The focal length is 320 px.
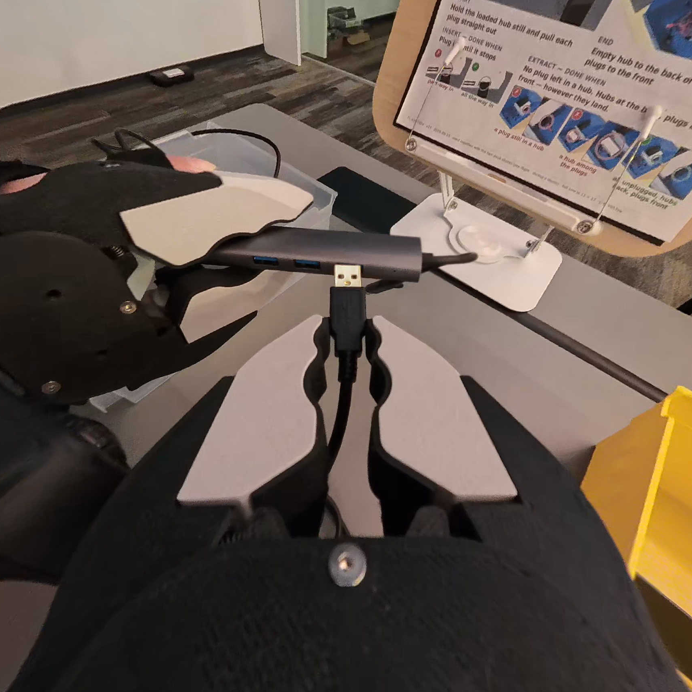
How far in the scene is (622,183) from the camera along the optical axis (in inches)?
10.69

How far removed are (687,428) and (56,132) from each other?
9.146 feet

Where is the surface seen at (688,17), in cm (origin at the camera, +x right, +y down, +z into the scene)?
(24.5, -23.5, 22.1)

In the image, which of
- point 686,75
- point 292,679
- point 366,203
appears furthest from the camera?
point 366,203

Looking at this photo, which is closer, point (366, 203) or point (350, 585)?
point (350, 585)

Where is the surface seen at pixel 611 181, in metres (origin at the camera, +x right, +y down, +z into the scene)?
(0.232, -0.144, 0.275)

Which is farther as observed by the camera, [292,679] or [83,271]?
[83,271]

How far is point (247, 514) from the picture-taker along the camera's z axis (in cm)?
6.4

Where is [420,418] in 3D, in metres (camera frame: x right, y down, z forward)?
(0.019, 0.018, 0.081)

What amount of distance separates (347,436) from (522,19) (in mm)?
396

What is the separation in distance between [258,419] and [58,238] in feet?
0.306

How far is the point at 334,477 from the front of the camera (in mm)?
291

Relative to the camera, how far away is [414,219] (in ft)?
1.613

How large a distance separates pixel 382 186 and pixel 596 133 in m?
0.324

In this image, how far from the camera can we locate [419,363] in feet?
0.326

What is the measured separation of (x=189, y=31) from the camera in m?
2.319

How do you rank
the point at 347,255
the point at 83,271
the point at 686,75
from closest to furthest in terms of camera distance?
the point at 83,271
the point at 347,255
the point at 686,75

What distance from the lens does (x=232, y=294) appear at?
0.164 metres

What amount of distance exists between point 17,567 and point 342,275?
12.7 cm

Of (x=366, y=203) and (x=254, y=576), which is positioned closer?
(x=254, y=576)

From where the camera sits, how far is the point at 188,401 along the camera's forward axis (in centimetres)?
31.8

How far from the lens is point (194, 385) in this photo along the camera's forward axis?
0.328 metres

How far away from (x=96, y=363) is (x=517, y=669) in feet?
0.525
